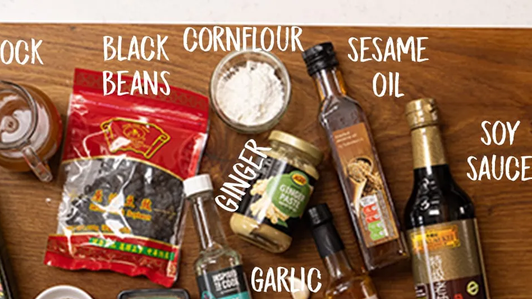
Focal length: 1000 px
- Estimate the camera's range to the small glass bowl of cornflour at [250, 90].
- 94.0 cm
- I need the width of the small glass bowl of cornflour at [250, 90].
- 7.7 cm
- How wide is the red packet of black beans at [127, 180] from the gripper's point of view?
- 11.7 cm
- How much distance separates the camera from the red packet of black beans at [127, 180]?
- 96.2 cm
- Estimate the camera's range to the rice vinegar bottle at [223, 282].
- 93.0 cm
